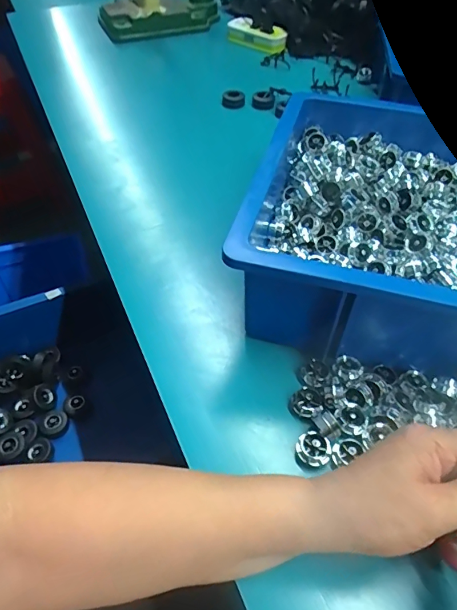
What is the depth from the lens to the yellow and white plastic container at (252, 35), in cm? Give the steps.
Edges: (227, 26), (286, 44)
Actual span across the line of sight ≈ 12.8 cm
Apparent span = √((286 − 227)² + (44 − 26)²) = 62 px
Focal length ≈ 450 px
Distance from the camera = focal length × actual span / apparent span = 450 × 12.8 / 62 = 92.9 cm
